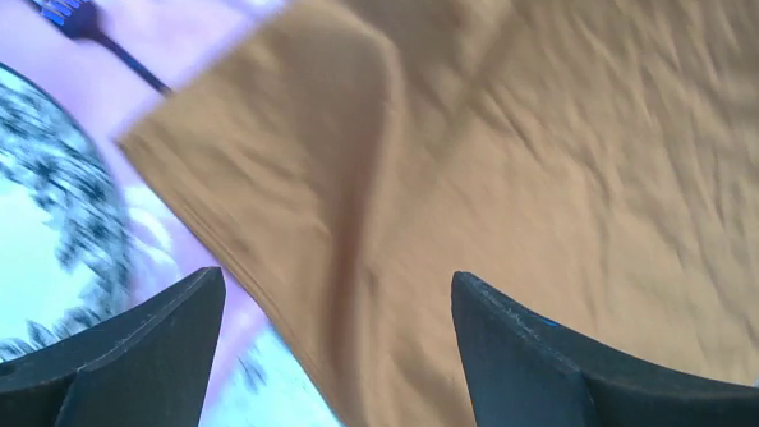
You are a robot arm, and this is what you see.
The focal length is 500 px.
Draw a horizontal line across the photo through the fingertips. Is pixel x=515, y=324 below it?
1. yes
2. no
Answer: 1
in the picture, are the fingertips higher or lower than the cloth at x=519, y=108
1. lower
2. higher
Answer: 1
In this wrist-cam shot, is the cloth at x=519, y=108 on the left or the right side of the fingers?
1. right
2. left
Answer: 1
